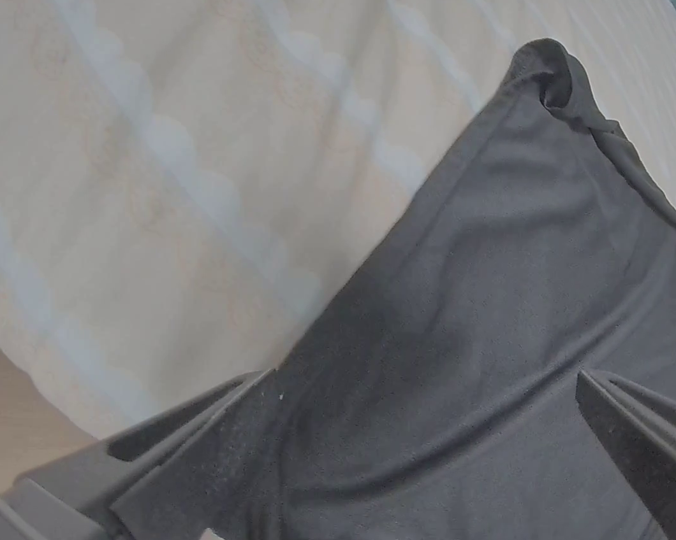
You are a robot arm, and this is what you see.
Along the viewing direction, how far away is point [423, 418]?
Approx. 150mm.
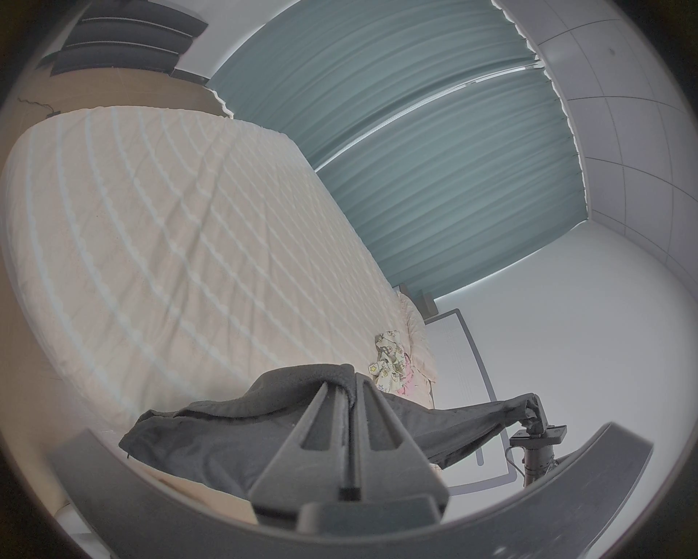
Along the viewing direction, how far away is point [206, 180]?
Approx. 381mm.
